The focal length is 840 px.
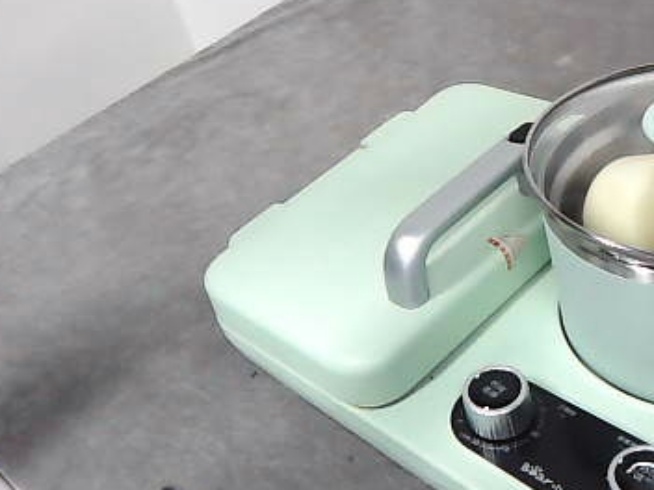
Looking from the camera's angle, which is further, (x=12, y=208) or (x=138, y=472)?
(x=12, y=208)

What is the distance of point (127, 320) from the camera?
2.128 ft

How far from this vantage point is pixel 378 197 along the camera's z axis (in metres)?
0.52

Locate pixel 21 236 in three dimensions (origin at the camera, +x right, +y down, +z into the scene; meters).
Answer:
(-0.274, -0.006, 0.792)

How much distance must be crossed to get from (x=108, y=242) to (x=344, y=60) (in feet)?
1.04

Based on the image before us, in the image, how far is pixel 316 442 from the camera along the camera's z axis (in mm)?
498

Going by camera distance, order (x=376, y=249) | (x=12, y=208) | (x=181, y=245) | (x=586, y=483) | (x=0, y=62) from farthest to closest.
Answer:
(x=0, y=62), (x=12, y=208), (x=181, y=245), (x=376, y=249), (x=586, y=483)

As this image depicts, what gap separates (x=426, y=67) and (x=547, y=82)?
133 mm

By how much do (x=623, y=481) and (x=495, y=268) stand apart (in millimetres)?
149

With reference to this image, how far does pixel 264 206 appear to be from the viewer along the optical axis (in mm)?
719

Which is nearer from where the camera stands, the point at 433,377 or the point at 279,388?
the point at 433,377

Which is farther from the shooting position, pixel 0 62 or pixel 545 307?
pixel 0 62

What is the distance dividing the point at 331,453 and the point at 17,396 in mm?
256

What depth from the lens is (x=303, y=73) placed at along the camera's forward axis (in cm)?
89.4

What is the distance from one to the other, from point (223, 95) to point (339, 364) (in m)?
0.54

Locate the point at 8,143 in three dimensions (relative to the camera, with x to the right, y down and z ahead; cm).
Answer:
(-55.3, -17.4, 154.8)

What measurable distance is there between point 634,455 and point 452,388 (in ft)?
0.35

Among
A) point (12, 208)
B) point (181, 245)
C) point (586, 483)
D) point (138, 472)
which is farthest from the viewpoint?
point (12, 208)

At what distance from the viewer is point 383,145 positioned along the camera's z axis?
1.872ft

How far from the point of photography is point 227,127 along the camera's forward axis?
2.777 feet

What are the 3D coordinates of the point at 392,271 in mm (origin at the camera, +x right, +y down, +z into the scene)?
(34, 14, 433)

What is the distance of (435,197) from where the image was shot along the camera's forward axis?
1.462ft

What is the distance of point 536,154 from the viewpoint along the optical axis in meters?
0.41
